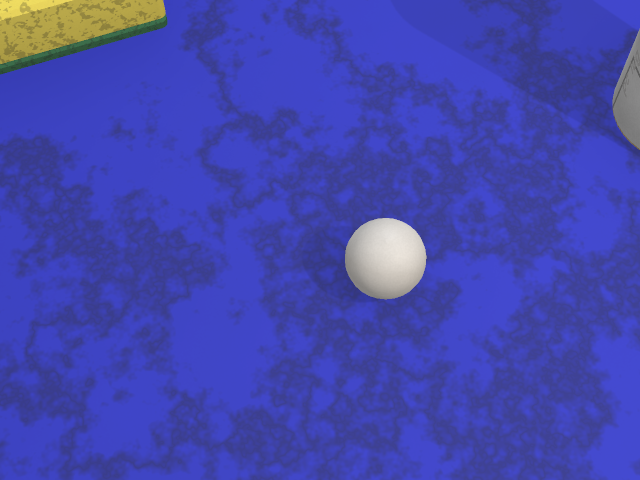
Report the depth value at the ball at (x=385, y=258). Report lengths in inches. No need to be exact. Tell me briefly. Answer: Approximately 16 inches.
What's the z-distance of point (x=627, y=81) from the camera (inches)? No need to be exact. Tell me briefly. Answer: Looks like 18 inches.
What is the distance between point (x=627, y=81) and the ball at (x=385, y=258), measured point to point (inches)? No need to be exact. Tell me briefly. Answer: About 5 inches, straight-line.
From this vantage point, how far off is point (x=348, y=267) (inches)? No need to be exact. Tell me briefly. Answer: About 17 inches from the camera.
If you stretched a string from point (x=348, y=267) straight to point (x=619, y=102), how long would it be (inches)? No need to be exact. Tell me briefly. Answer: 5 inches
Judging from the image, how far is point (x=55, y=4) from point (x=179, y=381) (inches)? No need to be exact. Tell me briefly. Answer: Looks like 7 inches.
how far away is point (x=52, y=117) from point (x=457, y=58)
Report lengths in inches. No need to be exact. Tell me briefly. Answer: It's about 7 inches.
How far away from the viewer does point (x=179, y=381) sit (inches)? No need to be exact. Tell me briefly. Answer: Maybe 17 inches.
